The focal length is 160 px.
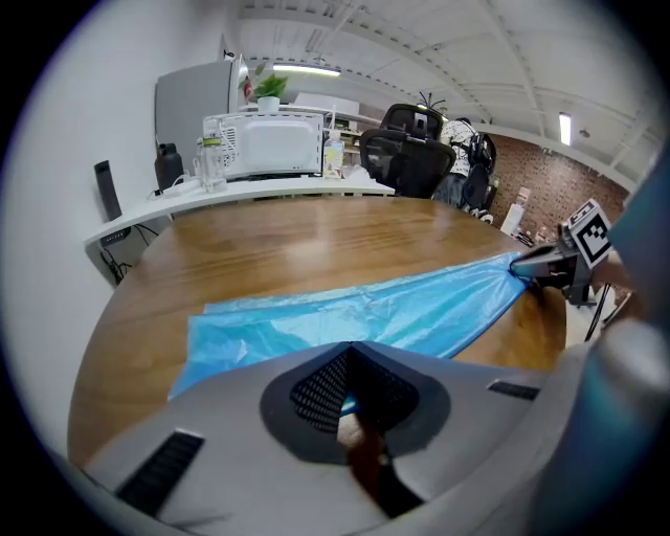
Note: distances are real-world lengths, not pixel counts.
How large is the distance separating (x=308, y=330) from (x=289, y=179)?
59.2cm

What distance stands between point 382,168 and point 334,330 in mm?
865

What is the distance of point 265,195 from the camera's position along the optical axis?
0.391 metres

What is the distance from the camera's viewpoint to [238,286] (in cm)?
14.7

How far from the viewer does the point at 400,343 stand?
0.117m

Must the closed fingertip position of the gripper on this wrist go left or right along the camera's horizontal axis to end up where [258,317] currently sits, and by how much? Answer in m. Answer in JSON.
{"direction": "left", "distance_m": 0.082}

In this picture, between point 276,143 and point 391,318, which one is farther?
point 276,143

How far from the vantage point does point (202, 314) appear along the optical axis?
0.368 feet

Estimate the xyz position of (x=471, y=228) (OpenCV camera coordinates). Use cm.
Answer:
(37.7, -10.4, 39.5)

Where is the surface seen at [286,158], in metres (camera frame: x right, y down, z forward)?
(-0.226, -0.404, 0.523)

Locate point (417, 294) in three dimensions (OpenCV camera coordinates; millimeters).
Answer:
(79, 34, 163)

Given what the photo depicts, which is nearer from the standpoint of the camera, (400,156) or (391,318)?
(391,318)

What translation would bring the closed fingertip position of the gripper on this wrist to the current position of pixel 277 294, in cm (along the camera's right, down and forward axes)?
(-7.3, -2.3, 3.6)

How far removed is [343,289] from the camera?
0.528ft

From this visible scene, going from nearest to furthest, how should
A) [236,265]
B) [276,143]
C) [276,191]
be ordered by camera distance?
[236,265]
[276,191]
[276,143]

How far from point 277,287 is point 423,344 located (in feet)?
0.479

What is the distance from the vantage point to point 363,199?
46.2 centimetres

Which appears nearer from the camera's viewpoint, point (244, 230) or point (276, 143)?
point (244, 230)

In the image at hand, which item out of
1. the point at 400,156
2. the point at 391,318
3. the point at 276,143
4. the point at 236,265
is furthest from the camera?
the point at 400,156

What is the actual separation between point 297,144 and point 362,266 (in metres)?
0.587

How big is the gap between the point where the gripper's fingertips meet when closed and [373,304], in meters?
0.045

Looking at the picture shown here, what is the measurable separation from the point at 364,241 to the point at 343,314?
0.470ft

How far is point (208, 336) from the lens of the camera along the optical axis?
98mm

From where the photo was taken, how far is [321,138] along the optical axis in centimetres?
53.7

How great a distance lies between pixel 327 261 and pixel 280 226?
129 millimetres

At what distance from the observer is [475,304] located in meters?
0.156
